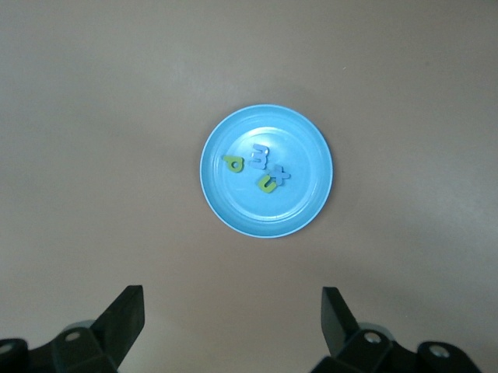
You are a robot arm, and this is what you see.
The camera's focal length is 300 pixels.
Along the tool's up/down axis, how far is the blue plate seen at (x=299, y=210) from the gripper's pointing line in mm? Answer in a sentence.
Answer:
In the eye-in-hand camera, the up/down gap between the gripper's aim and the blue plate seen at (x=299, y=210) is 6 mm up.
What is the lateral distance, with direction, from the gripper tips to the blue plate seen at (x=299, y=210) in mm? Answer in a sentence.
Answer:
For the fingers to line up with the blue plate seen at (x=299, y=210), the hand should shift 83 mm to the right.
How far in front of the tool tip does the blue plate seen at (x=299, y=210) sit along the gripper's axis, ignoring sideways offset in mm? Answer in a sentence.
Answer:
Projected onto the approach axis, the distance from the fingertips to the blue plate seen at (x=299, y=210) comes to 295 mm.
